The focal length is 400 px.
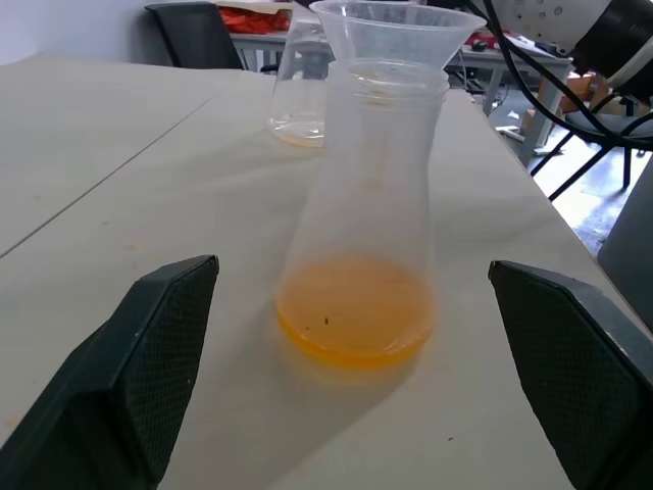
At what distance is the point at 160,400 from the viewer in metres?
0.067

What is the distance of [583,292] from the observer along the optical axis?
0.073 m

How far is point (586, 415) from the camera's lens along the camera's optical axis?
65mm

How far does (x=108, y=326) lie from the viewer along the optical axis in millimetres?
64

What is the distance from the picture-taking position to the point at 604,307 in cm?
6.9

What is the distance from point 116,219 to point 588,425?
0.994ft

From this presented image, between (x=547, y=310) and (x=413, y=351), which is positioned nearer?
(x=547, y=310)

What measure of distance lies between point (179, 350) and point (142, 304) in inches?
0.48

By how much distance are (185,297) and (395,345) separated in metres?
0.135

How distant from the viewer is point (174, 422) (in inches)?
2.87

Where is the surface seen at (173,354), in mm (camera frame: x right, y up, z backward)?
(-27, -20, -72)

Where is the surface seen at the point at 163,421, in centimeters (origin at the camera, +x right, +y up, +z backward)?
(-2.8, -3.0, -6.8)

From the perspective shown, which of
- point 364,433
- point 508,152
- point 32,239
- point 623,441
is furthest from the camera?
point 508,152

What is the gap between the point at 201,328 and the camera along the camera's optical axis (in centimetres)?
9.0

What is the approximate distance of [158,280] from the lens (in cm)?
7.6

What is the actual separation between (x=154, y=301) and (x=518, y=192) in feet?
1.245

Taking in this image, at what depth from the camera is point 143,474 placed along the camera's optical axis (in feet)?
0.209

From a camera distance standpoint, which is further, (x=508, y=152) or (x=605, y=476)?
(x=508, y=152)

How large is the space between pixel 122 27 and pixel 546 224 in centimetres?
99.4

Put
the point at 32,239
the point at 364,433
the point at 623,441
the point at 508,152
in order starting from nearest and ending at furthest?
the point at 623,441
the point at 364,433
the point at 32,239
the point at 508,152

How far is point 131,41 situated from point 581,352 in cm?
111.3

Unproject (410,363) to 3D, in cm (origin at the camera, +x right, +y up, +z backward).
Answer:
(4.1, -5.7, -19.3)

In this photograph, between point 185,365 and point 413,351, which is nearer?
point 185,365
